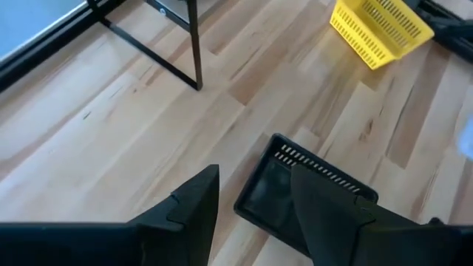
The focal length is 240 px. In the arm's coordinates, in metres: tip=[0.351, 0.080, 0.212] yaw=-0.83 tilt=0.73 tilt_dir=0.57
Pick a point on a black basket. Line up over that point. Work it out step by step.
Black basket: pixel (263, 206)
Spot straight below the gripper: (220, 210)
Offset right in the image: about 0.058 m
Offset up in the image: about 0.005 m
Image right, in the arm's axes = (cos(yaw), sin(yaw)) = (cos(-0.83), sin(-0.83)) = (0.675, -0.738)
Image up, in the arm's axes = (-sin(yaw), cos(yaw)) = (0.738, 0.675)
Move = offset right * image right + offset up * image up = 0.058 * (0.675, -0.738) + 0.005 * (0.738, 0.675) = (0.043, -0.039) m
Goal = tip + move = (0.351, 0.080) + (0.043, -0.039) = (0.394, 0.041) m
Distance to move = sqrt(0.043^2 + (-0.039)^2) = 0.058 m
Lined up before the move (within 0.02 m)? 0.058 >= 0.02, so no
